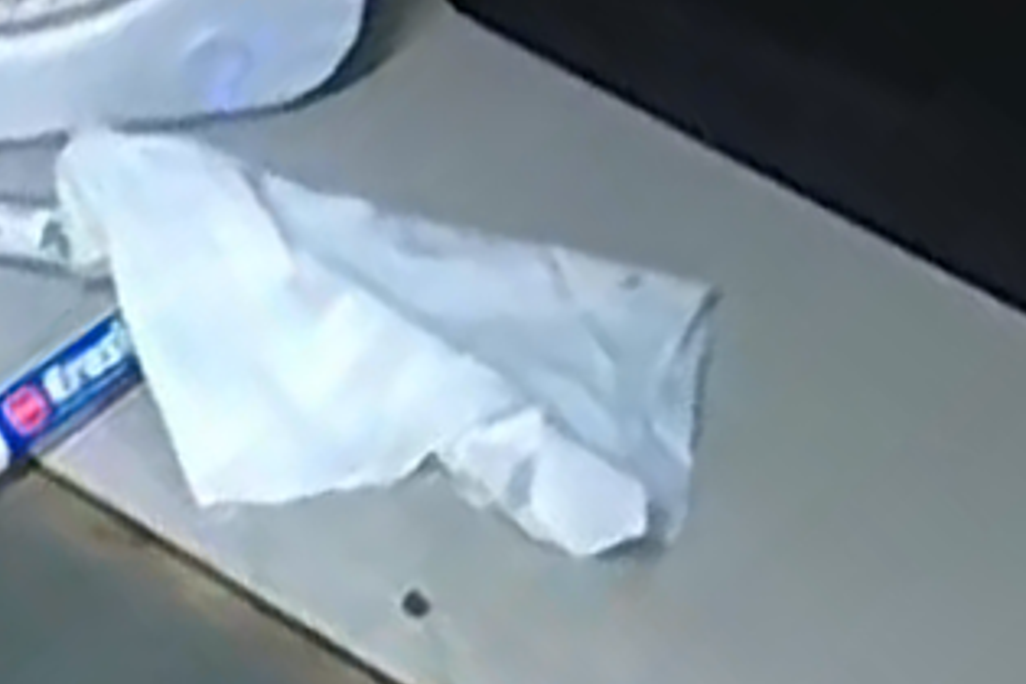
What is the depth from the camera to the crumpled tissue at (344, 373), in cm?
57.2
